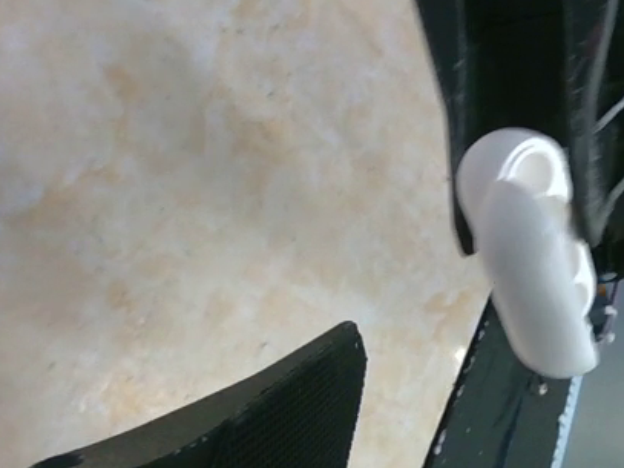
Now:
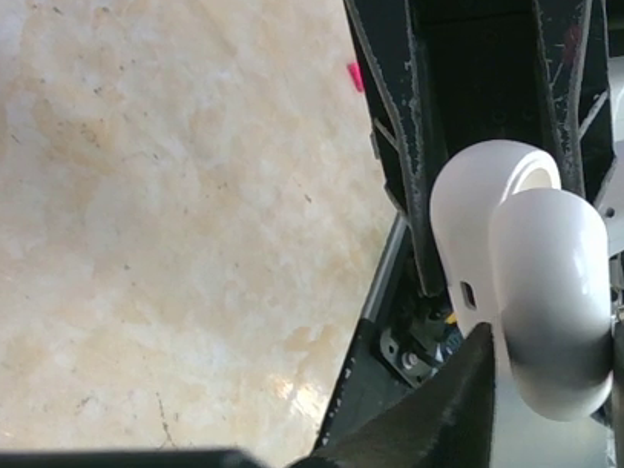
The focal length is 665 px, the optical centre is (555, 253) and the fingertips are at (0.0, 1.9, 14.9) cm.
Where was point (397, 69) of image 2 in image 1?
[449, 70]
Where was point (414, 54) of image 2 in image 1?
[465, 55]
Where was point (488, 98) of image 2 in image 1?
[543, 87]
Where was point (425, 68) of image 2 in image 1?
[474, 66]
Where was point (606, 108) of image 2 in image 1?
out of view
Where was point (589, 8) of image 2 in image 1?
[614, 6]
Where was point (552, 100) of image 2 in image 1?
[571, 92]
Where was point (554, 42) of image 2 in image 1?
[578, 40]
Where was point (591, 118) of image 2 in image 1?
[623, 104]
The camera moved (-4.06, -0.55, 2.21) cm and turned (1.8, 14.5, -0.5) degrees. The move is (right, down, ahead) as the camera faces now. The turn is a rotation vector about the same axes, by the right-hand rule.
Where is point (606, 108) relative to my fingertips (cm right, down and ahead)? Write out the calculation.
Same point in image 1: out of view, so can't triangulate
Depth ≈ 21.4 cm
Right of the camera = (x - centre x) × depth / focal length = (606 - 555) × 21.4 / 665 = 1.6 cm
Down from the camera = (y - centre y) × depth / focal length = (108 - 253) × 21.4 / 665 = -4.7 cm
From the fingertips = (right, down, depth) - fingertips = (1.6, -4.7, 21.4) - (0.0, 1.9, 14.9) = (1.6, -6.6, 6.5) cm
Between the fingers? no
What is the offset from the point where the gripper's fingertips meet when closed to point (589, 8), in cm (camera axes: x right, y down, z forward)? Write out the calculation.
Same point in image 1: (614, 6)
Lens distortion: small
Corrected for the turn = (614, 6) rotated by (-1.8, -14.5, 0.5) degrees = (447, 27)
Parallax in x = 447 - 589 = -142 px
Pixels from centre = 447 - 555 = -108 px
Depth = (focal length × move right - pixels from centre × move ahead) / parallax = (665 × (-4.06) - (-108) × 2.21) / (-142) = (-2699.9 - (-238.68)) / (-142) = -2461.22 / (-142) = 17.3 cm
Right of the camera = (x - centre x) × depth / focal length = (589 - 555) × 17.3 / 665 = 0.9 cm
Down from the camera = (y - centre y) × depth / focal length = (8 - 253) × 17.3 / 665 = -6.4 cm
From the fingertips = (right, down, depth) - fingertips = (0.9, -6.4, 17.3) - (0.0, 1.9, 14.9) = (0.9, -8.3, 2.4) cm
Between the fingers? no
